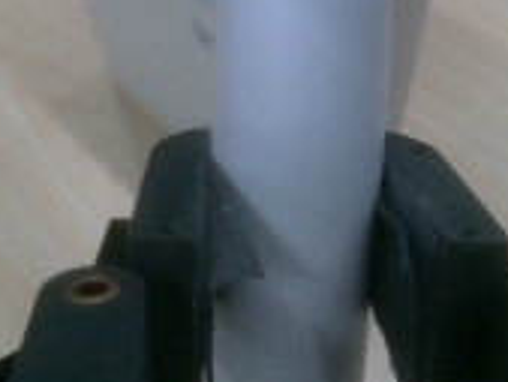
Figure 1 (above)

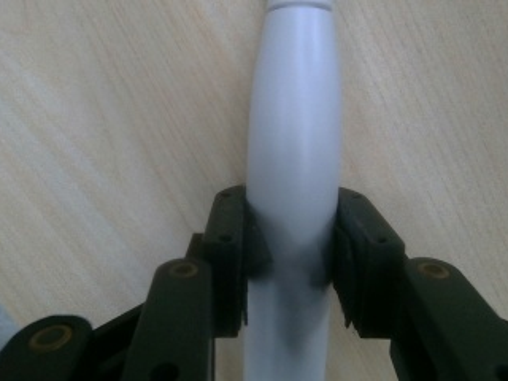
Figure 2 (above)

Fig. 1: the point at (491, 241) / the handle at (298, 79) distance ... 3 cm
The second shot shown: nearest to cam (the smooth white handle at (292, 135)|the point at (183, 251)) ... the smooth white handle at (292, 135)
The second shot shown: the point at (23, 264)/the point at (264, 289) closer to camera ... the point at (264, 289)
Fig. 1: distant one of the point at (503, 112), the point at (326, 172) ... the point at (503, 112)
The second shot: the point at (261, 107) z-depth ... 8 cm
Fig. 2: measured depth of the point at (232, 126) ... 11 cm
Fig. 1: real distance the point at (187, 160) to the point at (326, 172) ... 2 cm
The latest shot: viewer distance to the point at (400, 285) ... 7 cm
